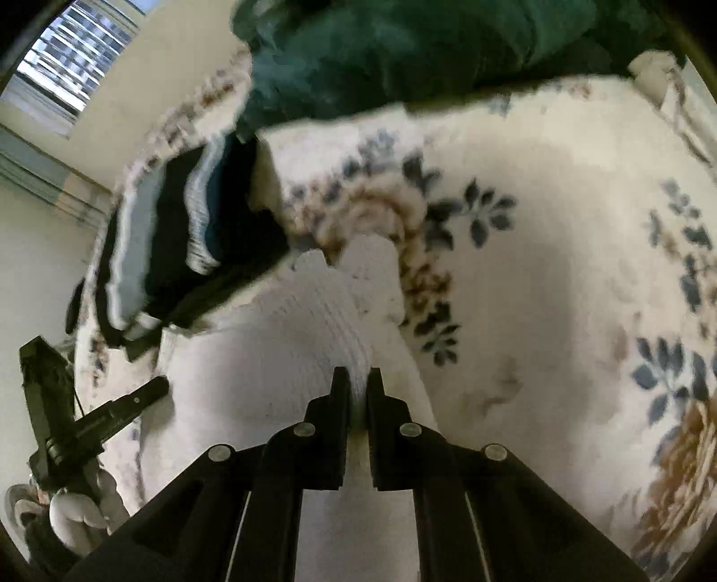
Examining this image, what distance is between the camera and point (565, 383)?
13.1 centimetres

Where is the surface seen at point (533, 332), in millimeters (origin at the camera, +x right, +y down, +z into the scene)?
(113, 18, 149)

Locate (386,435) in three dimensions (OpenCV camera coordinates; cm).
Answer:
(0.9, 4.1, 7.9)

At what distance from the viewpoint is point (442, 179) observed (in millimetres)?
201

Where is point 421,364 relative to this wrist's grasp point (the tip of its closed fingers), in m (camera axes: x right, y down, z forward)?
(0.043, 0.004, 0.051)

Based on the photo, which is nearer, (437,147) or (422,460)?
(422,460)

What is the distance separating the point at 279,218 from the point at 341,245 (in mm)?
90

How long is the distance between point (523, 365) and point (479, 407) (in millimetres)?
39

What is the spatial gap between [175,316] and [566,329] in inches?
14.32

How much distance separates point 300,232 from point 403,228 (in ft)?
0.336

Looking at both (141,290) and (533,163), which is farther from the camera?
(141,290)

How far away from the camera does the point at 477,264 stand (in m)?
0.175

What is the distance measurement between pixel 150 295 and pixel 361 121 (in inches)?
11.73

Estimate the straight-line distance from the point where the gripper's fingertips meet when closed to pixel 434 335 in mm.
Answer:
74

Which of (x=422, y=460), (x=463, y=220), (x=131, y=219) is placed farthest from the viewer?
(x=131, y=219)

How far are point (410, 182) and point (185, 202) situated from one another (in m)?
0.230

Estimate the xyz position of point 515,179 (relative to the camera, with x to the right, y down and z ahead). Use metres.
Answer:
(0.125, -0.098, 0.174)

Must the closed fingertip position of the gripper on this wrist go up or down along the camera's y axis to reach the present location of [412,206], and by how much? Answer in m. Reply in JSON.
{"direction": "up", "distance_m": 0.115}

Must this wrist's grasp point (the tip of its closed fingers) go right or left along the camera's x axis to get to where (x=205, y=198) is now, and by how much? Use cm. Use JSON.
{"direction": "left", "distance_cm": 14.4}

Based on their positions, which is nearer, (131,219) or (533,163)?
(533,163)

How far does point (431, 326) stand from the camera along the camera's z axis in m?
0.182

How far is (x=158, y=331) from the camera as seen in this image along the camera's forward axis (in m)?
0.281

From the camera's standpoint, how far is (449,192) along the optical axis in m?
0.196

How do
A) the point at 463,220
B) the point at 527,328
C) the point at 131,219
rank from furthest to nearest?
the point at 131,219 > the point at 463,220 > the point at 527,328

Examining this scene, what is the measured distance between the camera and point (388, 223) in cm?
21.3

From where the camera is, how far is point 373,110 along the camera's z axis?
0.828 feet

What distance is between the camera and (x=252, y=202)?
30.2 cm
